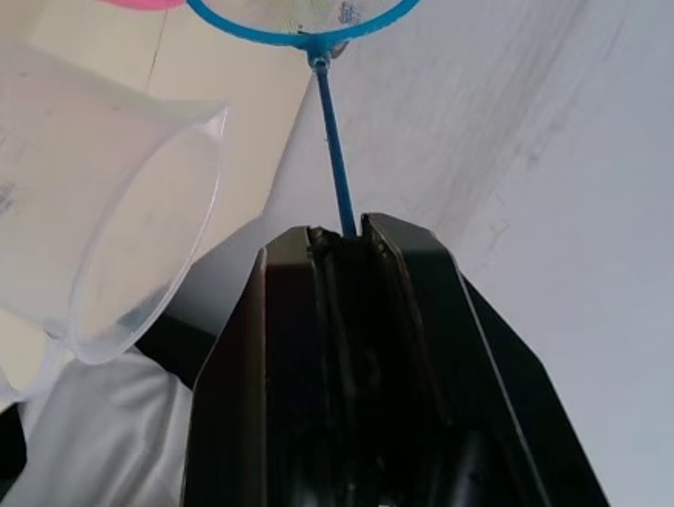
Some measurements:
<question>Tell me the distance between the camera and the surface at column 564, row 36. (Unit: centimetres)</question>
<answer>about 69.5 cm</answer>
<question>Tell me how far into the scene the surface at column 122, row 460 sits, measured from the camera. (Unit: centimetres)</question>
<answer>about 69.3 cm</answer>
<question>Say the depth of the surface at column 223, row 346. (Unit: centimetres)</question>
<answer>about 6.7 cm</answer>
